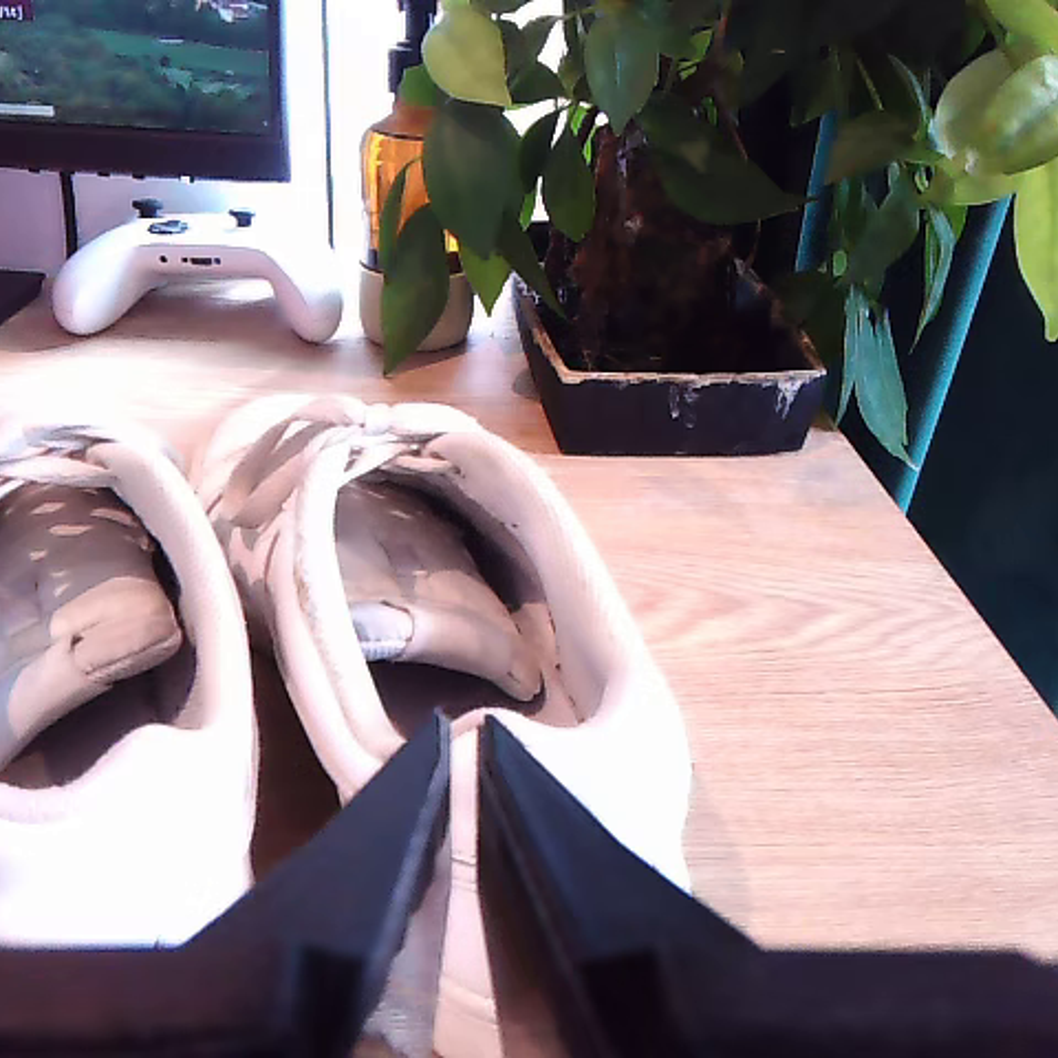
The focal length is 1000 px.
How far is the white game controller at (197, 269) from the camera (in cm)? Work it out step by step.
Physical size ≈ 14.9 cm
Edge pixels: (63, 266), (339, 274)
Size in the image = √((339 − 63)² + (274 − 266)²) = 276 px
Depth = focal length × physical size ÷ size in the image = 1000 × 14.9 ÷ 276 = 54.0 cm
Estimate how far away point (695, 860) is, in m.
0.270
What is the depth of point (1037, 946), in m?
0.251
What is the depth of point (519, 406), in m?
0.497
